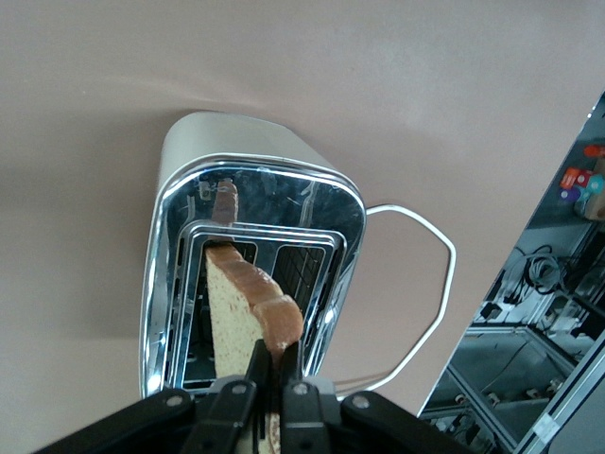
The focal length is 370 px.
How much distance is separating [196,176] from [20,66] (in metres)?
0.225

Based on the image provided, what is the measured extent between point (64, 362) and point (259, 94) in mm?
401

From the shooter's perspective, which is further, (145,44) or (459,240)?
(459,240)

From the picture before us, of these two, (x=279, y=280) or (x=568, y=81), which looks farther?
(x=568, y=81)

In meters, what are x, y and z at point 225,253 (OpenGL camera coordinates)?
(-0.049, -0.015, -0.228)

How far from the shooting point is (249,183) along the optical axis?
23.5 centimetres

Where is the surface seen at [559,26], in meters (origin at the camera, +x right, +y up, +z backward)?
(0.321, 0.254, -0.458)

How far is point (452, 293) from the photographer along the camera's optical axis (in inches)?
24.38

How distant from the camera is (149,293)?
248 mm

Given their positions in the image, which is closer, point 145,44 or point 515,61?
point 145,44

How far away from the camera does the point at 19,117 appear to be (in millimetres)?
326

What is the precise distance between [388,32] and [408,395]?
0.639 meters

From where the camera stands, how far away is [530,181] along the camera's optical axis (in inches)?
22.11

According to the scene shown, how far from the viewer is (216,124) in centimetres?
32.2

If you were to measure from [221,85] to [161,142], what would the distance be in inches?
3.32

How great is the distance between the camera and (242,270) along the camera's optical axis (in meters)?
0.191

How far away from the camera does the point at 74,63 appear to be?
0.321 meters
